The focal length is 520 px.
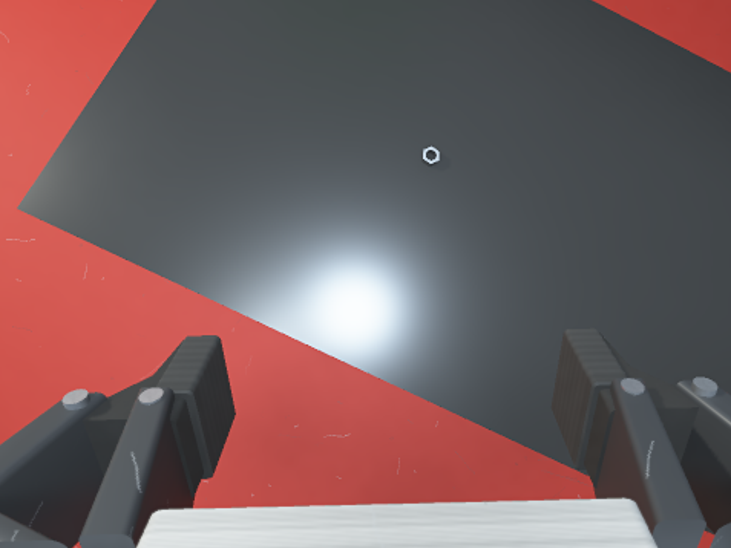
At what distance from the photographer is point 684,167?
1.065ft

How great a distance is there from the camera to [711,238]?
1.042 feet

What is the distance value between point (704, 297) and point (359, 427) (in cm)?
22.6

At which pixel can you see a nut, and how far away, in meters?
(429,150), 0.310 meters

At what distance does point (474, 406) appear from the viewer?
0.289m

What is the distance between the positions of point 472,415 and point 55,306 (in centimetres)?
22.9

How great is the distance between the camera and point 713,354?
11.98 inches

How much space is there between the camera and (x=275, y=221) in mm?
300

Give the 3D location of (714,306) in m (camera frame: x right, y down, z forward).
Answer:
(0.217, 0.021, 0.310)

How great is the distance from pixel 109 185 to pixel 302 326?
131 mm

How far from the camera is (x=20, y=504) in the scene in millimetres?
98

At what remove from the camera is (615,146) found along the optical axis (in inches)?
12.75

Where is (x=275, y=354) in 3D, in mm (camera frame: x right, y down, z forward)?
(-48, 44, 288)

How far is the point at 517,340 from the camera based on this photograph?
0.976 ft
